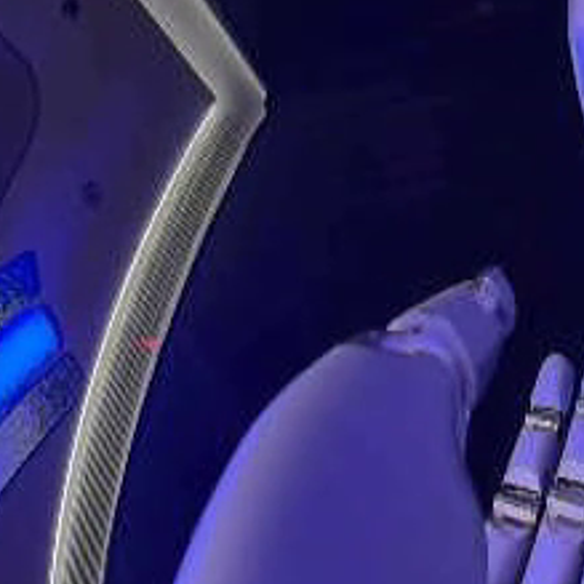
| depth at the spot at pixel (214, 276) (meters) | 1.25 |
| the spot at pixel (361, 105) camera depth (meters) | 1.13 |
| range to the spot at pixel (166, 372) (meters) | 1.26 |
